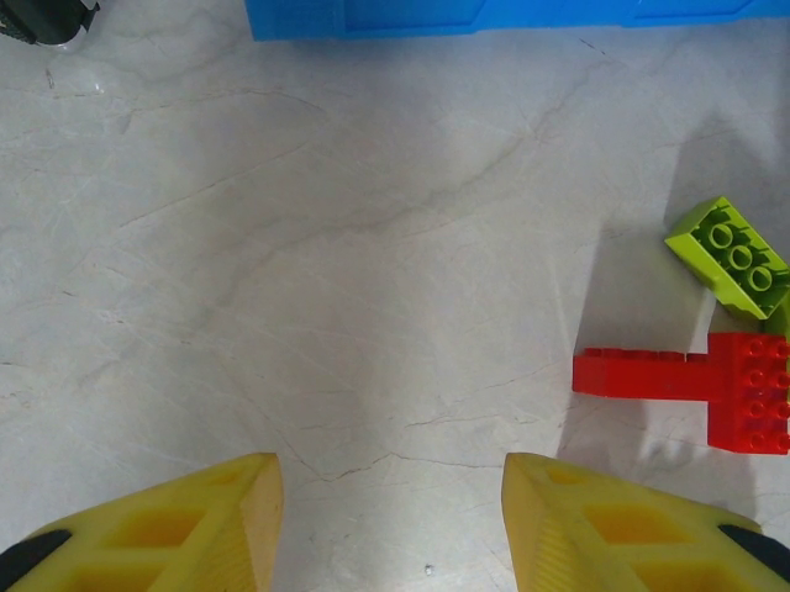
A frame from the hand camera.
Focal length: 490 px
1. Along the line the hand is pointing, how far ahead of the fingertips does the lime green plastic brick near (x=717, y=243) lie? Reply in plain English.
I'd say 18.4cm.
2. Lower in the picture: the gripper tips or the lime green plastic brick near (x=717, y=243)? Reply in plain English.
The gripper tips are lower in the picture.
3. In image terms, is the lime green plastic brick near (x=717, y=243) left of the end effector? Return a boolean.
False
